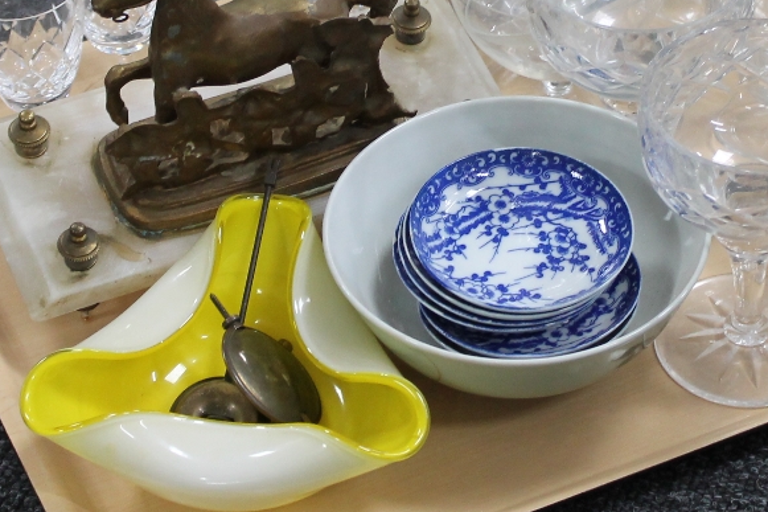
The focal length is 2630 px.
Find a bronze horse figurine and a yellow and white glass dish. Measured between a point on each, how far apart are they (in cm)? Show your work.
Bronze horse figurine: pixel (221, 29), depth ≈ 109.3 cm
Yellow and white glass dish: pixel (189, 352), depth ≈ 108.2 cm
Offset in the image plane ≈ 13.3 cm
Depth offset = 109.3 - 108.2 = 1.1 cm
Distance = √(offset in the image plane² + depth offset²) = √(13.3² + 1.1²) = 13.3 cm
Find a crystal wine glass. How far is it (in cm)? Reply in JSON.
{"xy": [755, 193], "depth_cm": 100.6}
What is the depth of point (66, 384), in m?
1.052
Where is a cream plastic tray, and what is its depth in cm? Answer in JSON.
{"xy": [380, 504], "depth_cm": 106.4}
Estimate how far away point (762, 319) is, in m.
1.118
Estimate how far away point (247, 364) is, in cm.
105.6
